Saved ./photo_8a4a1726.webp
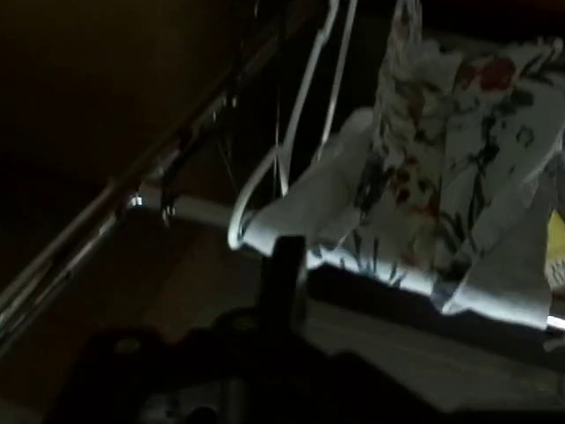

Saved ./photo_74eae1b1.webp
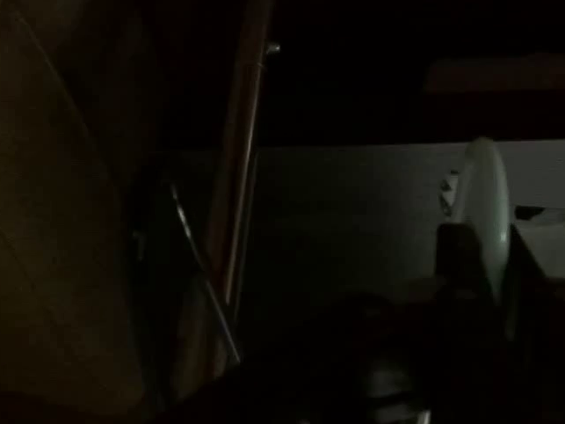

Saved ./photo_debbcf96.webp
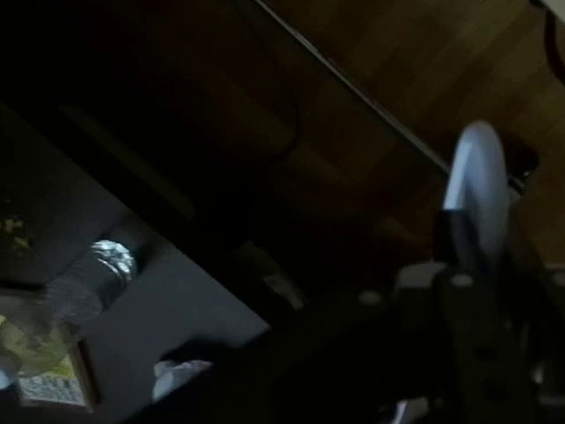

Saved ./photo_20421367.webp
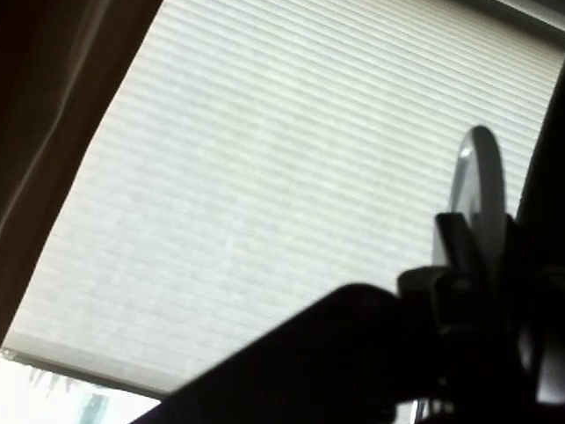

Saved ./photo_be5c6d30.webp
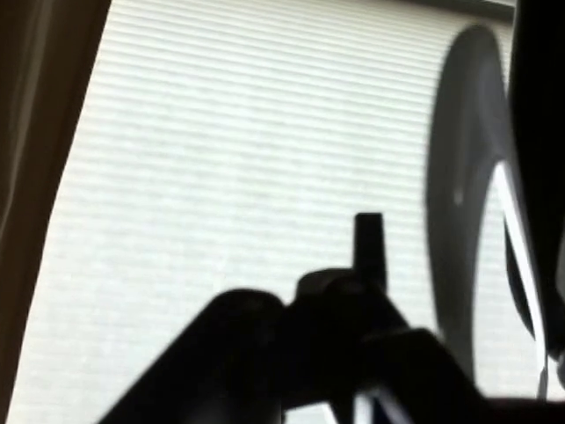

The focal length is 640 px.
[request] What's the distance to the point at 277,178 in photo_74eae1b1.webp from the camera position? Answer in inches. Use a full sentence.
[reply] The distance between the lens and the point at 277,178 in photo_74eae1b1.webp is 20.4 inches.
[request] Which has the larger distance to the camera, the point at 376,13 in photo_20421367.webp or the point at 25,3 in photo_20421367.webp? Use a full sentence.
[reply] Ranking the point at 376,13 in photo_20421367.webp and the point at 25,3 in photo_20421367.webp by depth, the farther comes out as the point at 376,13 in photo_20421367.webp.
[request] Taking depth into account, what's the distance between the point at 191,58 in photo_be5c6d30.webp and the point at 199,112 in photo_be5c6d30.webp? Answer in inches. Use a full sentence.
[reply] The actual distance between the point at 191,58 in photo_be5c6d30.webp and the point at 199,112 in photo_be5c6d30.webp is close to 4.0 inches.
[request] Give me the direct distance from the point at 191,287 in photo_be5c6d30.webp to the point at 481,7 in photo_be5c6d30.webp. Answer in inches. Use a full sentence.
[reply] The actual distance between the point at 191,287 in photo_be5c6d30.webp and the point at 481,7 in photo_be5c6d30.webp is close to 32.3 inches.
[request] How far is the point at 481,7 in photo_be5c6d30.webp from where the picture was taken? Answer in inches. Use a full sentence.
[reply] Along the camera's viewing axis, the point at 481,7 in photo_be5c6d30.webp is 51.6 inches out.
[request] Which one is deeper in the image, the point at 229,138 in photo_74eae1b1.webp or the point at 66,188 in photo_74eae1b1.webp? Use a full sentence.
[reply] Out of the point at 66,188 in photo_74eae1b1.webp and the point at 229,138 in photo_74eae1b1.webp, the one further from the camera is the point at 66,188 in photo_74eae1b1.webp.
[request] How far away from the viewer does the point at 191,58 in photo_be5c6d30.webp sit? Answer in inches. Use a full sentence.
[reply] From the lens, the point at 191,58 in photo_be5c6d30.webp is about 47.3 inches away.
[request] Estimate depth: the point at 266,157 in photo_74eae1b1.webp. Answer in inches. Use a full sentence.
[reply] Relative to the camera, the point at 266,157 in photo_74eae1b1.webp sits at a depth of 19.5 inches.
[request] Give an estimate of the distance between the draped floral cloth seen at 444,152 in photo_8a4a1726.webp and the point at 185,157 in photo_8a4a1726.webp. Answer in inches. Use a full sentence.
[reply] The actual distance between the draped floral cloth seen at 444,152 in photo_8a4a1726.webp and the point at 185,157 in photo_8a4a1726.webp is close to 7.9 inches.
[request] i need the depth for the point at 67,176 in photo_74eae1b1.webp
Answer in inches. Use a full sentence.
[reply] From the look of it, the point at 67,176 in photo_74eae1b1.webp is 21.1 inches from the camera.
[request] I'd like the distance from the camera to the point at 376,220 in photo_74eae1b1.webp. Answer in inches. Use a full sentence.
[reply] The point at 376,220 in photo_74eae1b1.webp sits 21.8 inches from the camera.
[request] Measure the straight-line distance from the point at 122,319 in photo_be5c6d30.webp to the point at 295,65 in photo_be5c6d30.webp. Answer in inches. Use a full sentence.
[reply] Taking depth into account, the point at 122,319 in photo_be5c6d30.webp and the point at 295,65 in photo_be5c6d30.webp are 21.9 inches apart.
